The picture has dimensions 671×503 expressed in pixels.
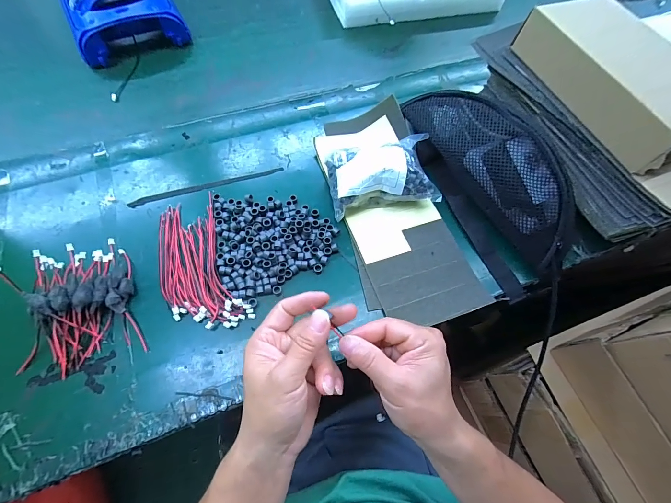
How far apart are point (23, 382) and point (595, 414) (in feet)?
2.399

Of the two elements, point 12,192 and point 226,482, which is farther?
point 12,192

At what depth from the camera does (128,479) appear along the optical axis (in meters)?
0.905

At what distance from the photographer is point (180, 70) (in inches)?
20.80

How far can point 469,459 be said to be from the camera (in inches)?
9.73

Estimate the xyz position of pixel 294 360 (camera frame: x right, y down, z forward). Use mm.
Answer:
(-31, 80, 234)

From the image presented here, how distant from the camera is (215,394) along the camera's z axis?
1.026 feet

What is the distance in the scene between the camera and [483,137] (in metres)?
0.393

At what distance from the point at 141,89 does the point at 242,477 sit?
55.0cm

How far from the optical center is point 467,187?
1.369 feet

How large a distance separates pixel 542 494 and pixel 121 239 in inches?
19.79

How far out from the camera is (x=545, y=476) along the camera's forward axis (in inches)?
20.91

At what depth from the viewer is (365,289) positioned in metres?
0.367

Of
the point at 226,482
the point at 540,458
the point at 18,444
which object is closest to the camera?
the point at 226,482

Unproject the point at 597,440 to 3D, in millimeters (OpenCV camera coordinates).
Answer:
(403, 290, 489)

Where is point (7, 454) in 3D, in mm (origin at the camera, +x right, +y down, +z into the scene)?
(-288, 178, 279)

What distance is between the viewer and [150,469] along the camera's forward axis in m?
0.944

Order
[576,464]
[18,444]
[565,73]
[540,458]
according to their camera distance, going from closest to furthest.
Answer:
[18,444], [565,73], [576,464], [540,458]

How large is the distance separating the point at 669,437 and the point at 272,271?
525 millimetres

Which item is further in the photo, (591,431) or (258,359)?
(591,431)

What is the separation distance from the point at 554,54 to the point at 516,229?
8.62 inches

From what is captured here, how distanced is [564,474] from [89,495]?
3.182 feet
